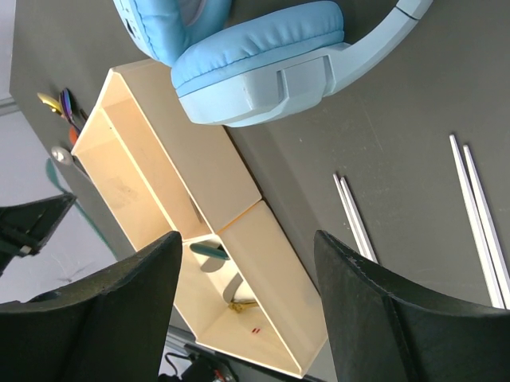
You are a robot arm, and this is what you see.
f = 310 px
the depth at the headphones? Answer in a sentence.

Looking through the camera, the headphones is about 15.2 cm away.

So if I just push forward from here, do I pass within 3 cm of the headphones? Yes or no?

No

